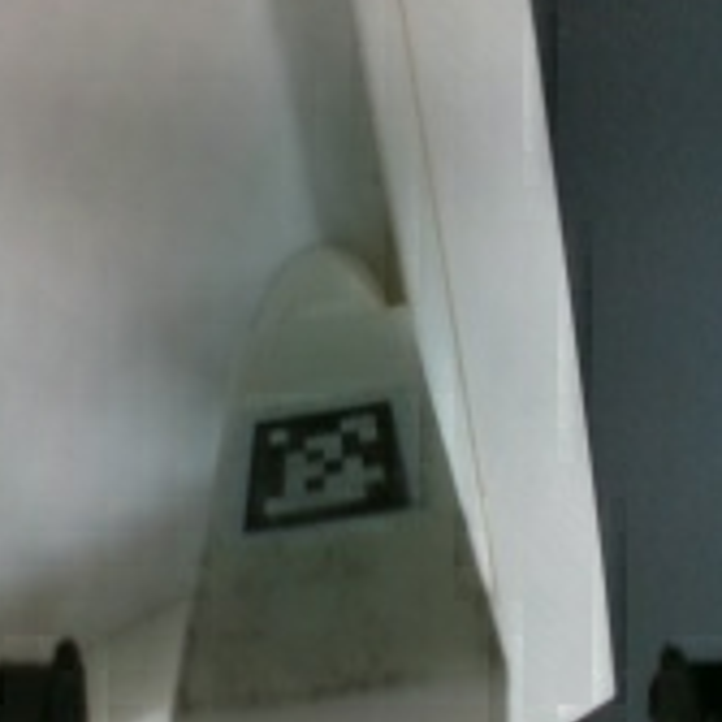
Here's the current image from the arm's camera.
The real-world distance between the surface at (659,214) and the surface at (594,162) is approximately 1.7 centimetres.
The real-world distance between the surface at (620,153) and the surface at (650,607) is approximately 6.5 centimetres.
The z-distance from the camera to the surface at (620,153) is 15.4 centimetres.
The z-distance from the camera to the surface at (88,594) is 15.7 centimetres.
